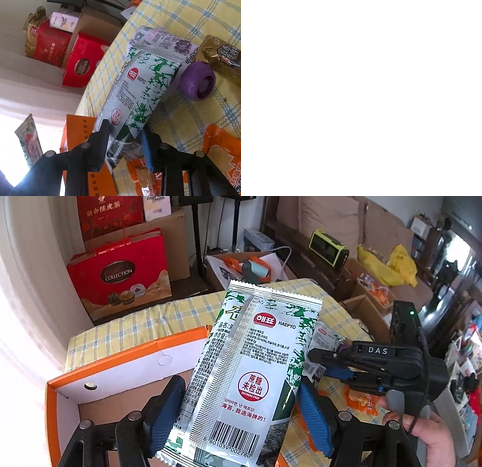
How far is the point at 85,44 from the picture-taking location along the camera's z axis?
51.6 centimetres

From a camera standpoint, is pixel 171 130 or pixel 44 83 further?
pixel 44 83

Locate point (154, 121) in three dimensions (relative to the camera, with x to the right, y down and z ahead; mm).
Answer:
(43, 31, 150)

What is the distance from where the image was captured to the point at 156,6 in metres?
0.167

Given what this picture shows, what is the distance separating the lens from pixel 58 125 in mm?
465

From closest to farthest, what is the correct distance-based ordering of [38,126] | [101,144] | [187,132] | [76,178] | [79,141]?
[76,178] < [101,144] < [187,132] < [79,141] < [38,126]

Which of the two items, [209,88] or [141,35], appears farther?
[141,35]

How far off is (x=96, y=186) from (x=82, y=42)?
1.803 ft

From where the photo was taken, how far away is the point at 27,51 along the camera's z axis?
1.781 ft

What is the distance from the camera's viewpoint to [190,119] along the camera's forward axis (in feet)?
0.357

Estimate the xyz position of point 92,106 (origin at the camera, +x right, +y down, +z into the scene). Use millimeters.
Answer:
(-79, 23, 335)

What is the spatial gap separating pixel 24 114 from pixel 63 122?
7.46 inches

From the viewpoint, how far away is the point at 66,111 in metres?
0.537

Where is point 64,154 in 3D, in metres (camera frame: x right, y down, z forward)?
(-0.040, 0.041, 0.073)

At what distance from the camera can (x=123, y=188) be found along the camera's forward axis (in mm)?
164

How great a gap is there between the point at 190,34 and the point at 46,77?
74.0 cm

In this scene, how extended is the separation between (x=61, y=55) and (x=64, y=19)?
0.215 m

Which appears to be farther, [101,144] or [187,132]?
[187,132]

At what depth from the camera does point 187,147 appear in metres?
0.105

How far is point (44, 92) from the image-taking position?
0.509 meters

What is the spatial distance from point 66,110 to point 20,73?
0.357 m

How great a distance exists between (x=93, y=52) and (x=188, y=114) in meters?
0.556

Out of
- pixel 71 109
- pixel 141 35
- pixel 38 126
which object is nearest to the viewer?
pixel 141 35
